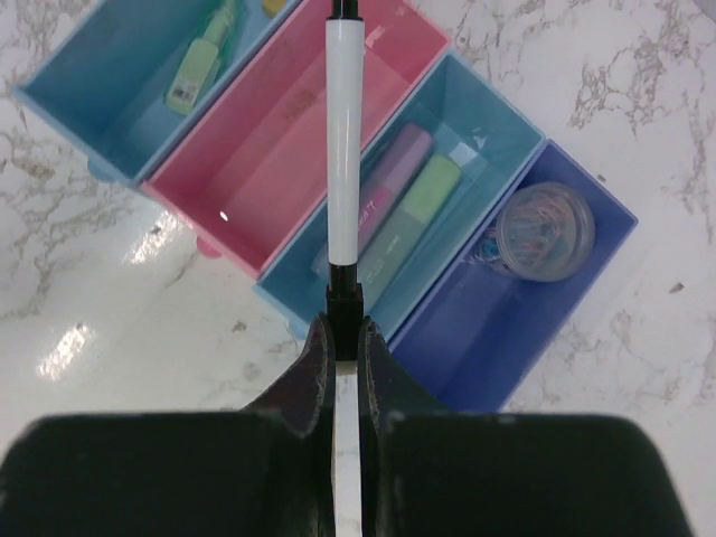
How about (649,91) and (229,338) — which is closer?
(229,338)

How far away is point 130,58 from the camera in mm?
264

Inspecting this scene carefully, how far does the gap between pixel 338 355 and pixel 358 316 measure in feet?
0.050

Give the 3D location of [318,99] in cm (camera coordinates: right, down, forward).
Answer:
(-2.6, -11.6, 29.7)

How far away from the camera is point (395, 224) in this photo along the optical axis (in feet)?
0.942

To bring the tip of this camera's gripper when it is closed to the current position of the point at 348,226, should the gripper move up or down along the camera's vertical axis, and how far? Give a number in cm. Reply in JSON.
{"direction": "up", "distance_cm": 3.3}

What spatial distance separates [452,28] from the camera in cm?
31.0

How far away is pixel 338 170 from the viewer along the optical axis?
12.2cm

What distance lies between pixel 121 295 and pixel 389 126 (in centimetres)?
20.4

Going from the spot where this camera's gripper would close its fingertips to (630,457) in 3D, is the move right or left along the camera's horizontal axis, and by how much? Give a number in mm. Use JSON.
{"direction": "right", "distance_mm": 23}

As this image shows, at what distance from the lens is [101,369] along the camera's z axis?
0.942 feet

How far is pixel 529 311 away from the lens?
27.6 cm

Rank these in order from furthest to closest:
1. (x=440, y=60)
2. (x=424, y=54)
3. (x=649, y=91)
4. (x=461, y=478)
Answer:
1. (x=649, y=91)
2. (x=424, y=54)
3. (x=440, y=60)
4. (x=461, y=478)

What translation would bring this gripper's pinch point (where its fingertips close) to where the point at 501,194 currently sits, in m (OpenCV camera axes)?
(0.082, -0.062, 0.091)

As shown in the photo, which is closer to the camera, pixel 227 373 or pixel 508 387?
pixel 508 387

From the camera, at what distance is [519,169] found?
0.791 feet

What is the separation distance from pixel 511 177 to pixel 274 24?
15.0 cm

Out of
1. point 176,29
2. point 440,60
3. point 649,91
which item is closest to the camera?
point 440,60

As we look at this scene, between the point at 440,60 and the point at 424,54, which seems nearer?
the point at 440,60

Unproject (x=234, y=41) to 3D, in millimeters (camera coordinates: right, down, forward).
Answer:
(-81, -151, 288)

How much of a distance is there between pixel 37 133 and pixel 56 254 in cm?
7.9

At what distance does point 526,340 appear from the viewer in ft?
0.852

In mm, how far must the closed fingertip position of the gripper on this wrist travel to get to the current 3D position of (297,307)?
97

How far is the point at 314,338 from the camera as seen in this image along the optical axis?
124 mm

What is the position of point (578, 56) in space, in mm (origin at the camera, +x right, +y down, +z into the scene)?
(165, -158, 321)

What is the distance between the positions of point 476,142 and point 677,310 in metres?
0.205

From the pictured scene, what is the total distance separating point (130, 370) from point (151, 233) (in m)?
0.093
